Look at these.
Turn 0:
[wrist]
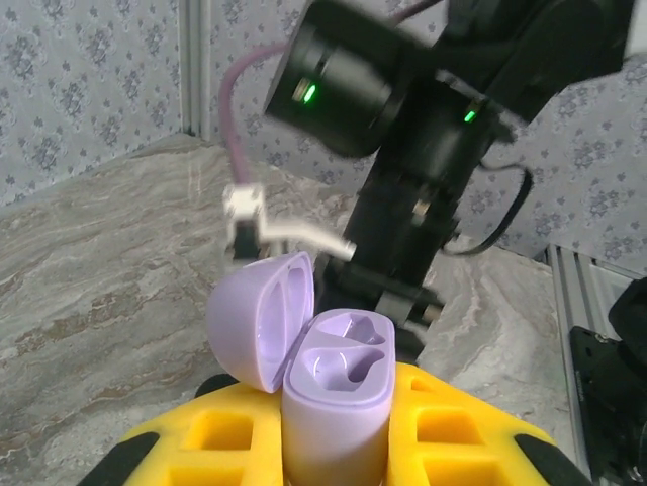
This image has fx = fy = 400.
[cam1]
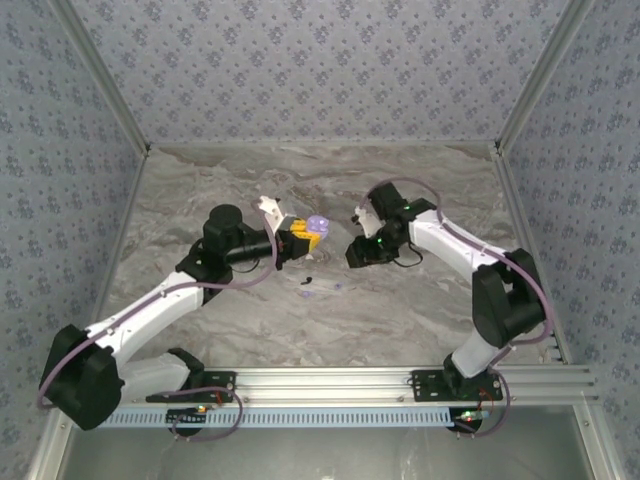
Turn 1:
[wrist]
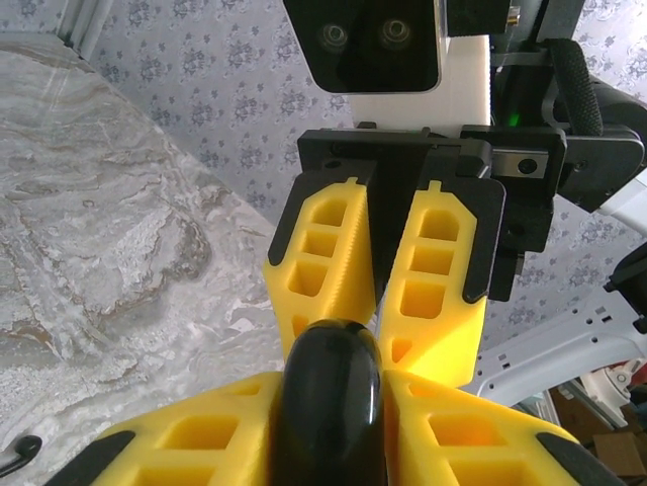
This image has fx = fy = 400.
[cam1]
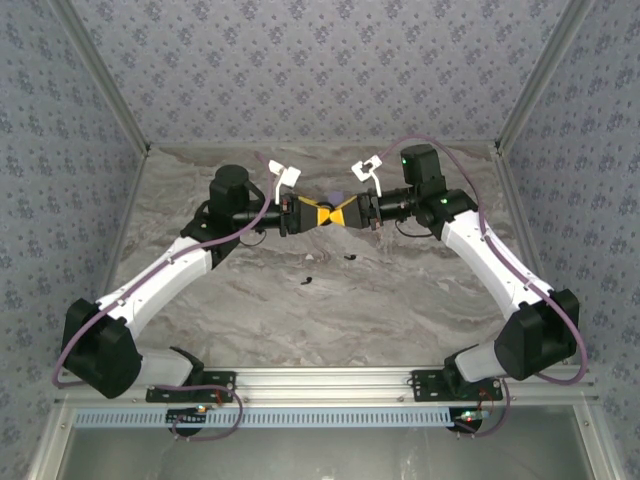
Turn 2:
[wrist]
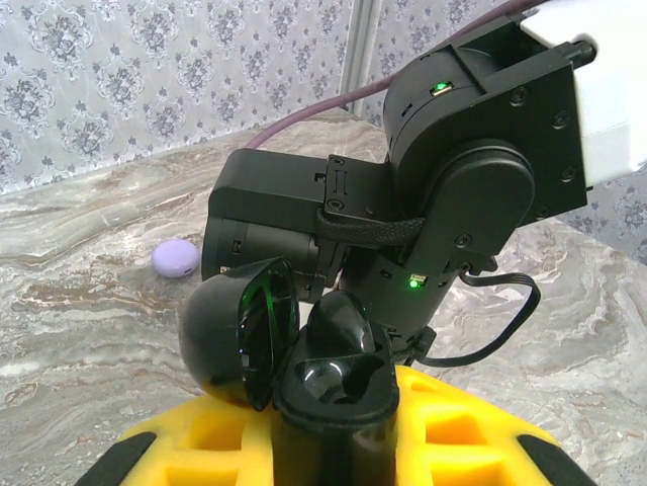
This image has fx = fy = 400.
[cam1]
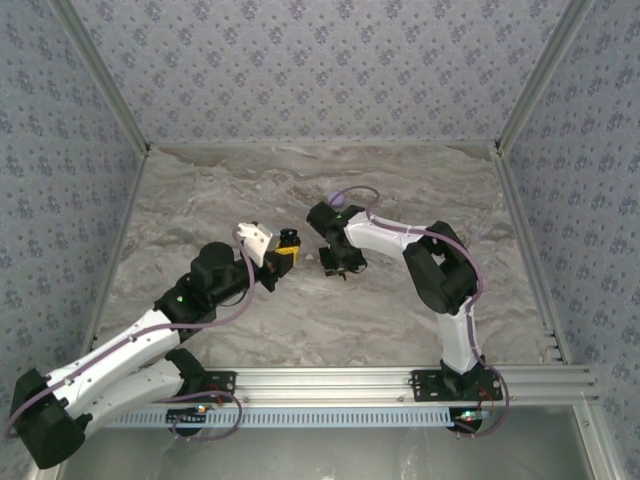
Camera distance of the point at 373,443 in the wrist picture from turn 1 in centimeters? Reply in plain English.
Looks like 7.0 cm.

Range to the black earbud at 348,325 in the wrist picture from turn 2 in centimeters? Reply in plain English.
It's about 7.9 cm away.

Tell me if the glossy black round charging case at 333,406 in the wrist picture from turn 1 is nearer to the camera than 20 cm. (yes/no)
Yes

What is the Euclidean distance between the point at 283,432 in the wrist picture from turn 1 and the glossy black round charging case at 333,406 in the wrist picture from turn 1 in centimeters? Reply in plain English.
About 1.0 cm, straight-line.

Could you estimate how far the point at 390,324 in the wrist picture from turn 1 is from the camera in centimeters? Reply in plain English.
Roughly 10.3 cm.

